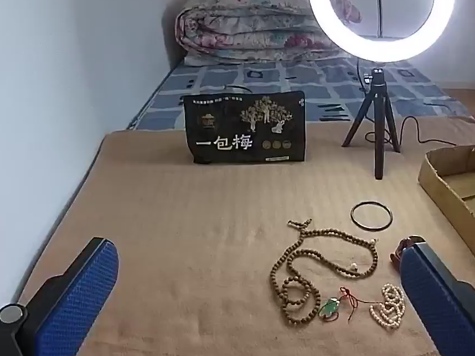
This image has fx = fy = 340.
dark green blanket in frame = False.
the tripod observed depth (centimeters) = 55
